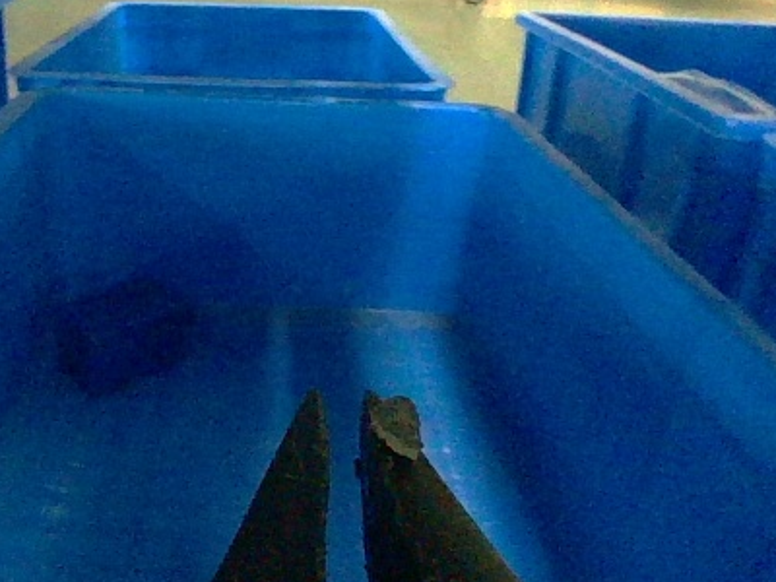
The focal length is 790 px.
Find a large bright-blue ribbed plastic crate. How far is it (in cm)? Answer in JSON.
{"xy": [235, 51], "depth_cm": 93.9}
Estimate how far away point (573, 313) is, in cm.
37.4
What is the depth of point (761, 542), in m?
0.233
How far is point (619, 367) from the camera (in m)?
0.327
